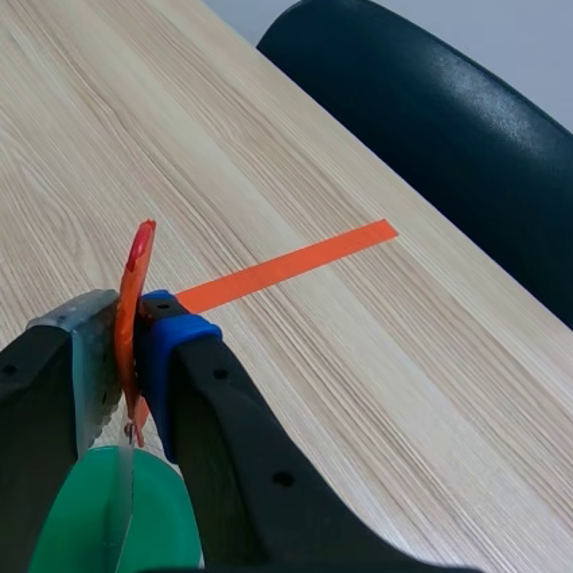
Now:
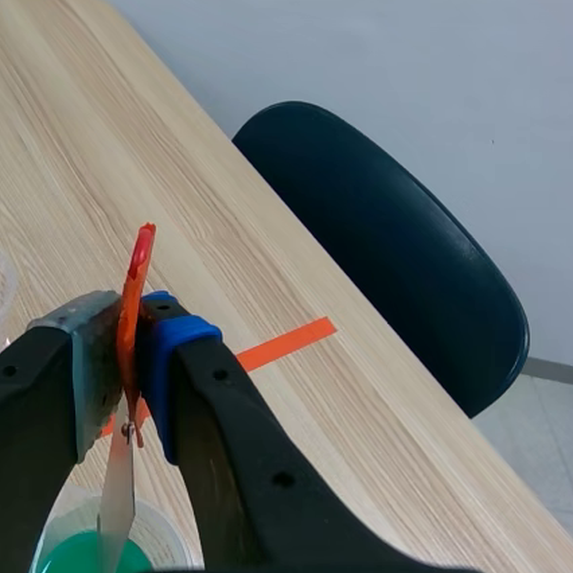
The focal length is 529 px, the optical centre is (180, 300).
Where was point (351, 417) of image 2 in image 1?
[429, 328]
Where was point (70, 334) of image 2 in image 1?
on the gripper
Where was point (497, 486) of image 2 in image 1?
out of view
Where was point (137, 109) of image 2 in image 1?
[147, 15]
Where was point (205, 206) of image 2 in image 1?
[230, 106]
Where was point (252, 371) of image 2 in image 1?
[301, 275]
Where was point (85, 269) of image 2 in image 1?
[91, 165]
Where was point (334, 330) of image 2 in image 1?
[395, 233]
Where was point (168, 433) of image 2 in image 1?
on the gripper
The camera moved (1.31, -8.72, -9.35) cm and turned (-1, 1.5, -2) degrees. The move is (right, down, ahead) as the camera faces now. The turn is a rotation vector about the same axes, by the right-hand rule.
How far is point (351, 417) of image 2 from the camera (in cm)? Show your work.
Same point in image 1: (429, 328)
Lens distortion: small
Corrected for the turn = (429, 328) rotated by (1, -1.5, 2) degrees = (411, 327)
Shift in y = 327 − 417 = -90 px
Pixels from centre = 327 − 300 = 27 px
Depth = (focal length × move down − pixels from centre × move ahead) ÷ shift = (529 × (-8.72) − 27 × (-9.35)) ÷ (-90) = (-4612.88 − (-252.45)) ÷ (-90) = -4360.43 ÷ (-90) = 48.4 cm
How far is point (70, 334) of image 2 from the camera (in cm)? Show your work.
Same point in image 1: it moves with the camera, so can't triangulate
Depth by eye ≈ 10.1 cm
